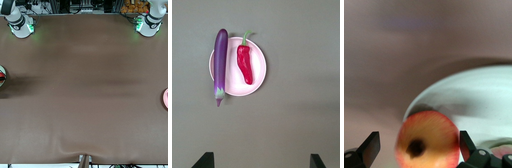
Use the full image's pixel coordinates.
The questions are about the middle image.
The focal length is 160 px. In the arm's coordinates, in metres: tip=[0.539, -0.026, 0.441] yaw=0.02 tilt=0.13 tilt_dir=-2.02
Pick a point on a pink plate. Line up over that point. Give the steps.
Pink plate: pixel (258, 62)
Where the gripper would land: (277, 93)
Gap right in the picture ≈ -0.062 m
Gap up in the picture ≈ 0.114 m
Picture right, in the arm's axes = (cos(yaw), sin(yaw)) = (cos(0.02), sin(0.02)) = (1.000, 0.020)
Picture up, in the arm's axes = (-sin(yaw), cos(yaw)) = (-0.020, 1.000)
Move = gap right · picture right + gap up · picture up = -0.062 · (1.000, 0.020) + 0.114 · (-0.020, 1.000) = (-0.064, 0.113) m
Target = tip + move = (0.539, -0.026) + (-0.064, 0.113) = (0.475, 0.087) m
Length of the move = √((-0.064)² + 0.113²) = 0.130 m
Lined up already (within 0.02 m)? 0.130 ≥ 0.02, so no
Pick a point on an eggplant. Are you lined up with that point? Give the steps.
Eggplant: pixel (220, 62)
Where the gripper would land: (277, 93)
Gap right in the picture ≈ -0.176 m
Gap up in the picture ≈ 0.116 m
Picture right, in the arm's axes = (cos(yaw), sin(yaw)) = (cos(0.02), sin(0.02)) = (1.000, 0.020)
Picture up, in the arm's axes = (-sin(yaw), cos(yaw)) = (-0.020, 1.000)
Move = gap right · picture right + gap up · picture up = -0.176 · (1.000, 0.020) + 0.116 · (-0.020, 1.000) = (-0.178, 0.112) m
Target = tip + move = (0.539, -0.026) + (-0.178, 0.112) = (0.361, 0.086) m
Length of the move = √((-0.178)² + 0.112²) = 0.210 m
Lined up (within 0.02 m)? 0.210 ≥ 0.02, so no
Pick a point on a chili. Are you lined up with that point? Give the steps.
Chili: pixel (245, 63)
Where the gripper would land: (277, 93)
Gap right in the picture ≈ -0.101 m
Gap up in the picture ≈ 0.109 m
Picture right, in the arm's axes = (cos(yaw), sin(yaw)) = (cos(0.02), sin(0.02)) = (1.000, 0.020)
Picture up, in the arm's axes = (-sin(yaw), cos(yaw)) = (-0.020, 1.000)
Move = gap right · picture right + gap up · picture up = -0.101 · (1.000, 0.020) + 0.109 · (-0.020, 1.000) = (-0.103, 0.107) m
Target = tip + move = (0.539, -0.026) + (-0.103, 0.107) = (0.436, 0.081) m
Length of the move = √((-0.103)² + 0.107²) = 0.149 m
Lined up (within 0.02 m)? 0.149 ≥ 0.02, so no
